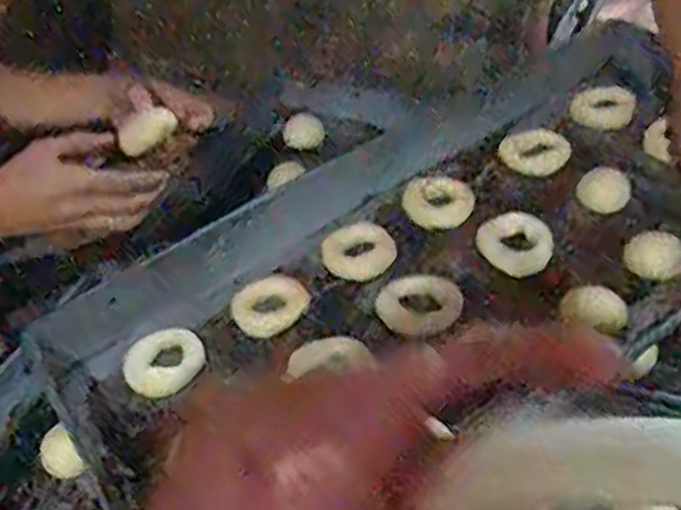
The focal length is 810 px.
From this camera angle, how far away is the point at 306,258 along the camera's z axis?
0.910 metres

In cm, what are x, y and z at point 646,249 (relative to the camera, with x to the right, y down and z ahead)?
(31.2, -0.6, 81.9)

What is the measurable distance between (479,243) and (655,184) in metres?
0.243

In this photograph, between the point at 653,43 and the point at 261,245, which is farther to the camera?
the point at 653,43

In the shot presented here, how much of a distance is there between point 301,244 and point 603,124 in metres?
0.403

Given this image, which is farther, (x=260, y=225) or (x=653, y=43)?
(x=653, y=43)

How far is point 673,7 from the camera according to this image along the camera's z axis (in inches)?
37.93

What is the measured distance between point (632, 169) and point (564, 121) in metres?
0.102

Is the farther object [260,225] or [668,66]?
[668,66]

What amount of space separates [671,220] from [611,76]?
0.196 metres

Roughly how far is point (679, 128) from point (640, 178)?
74 mm

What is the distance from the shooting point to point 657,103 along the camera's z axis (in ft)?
3.171

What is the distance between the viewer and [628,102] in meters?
0.978

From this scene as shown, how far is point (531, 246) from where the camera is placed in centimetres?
87.1

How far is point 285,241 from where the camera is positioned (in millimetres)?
888

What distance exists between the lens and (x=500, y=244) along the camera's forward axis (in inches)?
34.46

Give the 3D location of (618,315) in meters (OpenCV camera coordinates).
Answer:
(0.268, 0.058, 0.775)

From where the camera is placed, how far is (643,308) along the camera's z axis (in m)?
0.799

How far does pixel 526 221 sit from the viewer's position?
2.881 feet

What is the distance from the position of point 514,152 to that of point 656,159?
0.174m

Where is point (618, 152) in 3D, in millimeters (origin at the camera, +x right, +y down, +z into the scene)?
(339, -125, 977)
